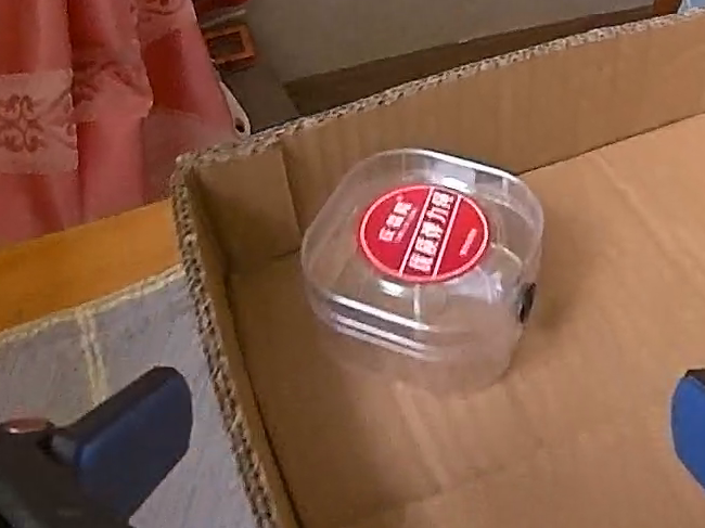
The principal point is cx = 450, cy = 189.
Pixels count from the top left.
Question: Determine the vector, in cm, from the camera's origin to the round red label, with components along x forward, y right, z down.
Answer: 25.9, -0.6, 1.6

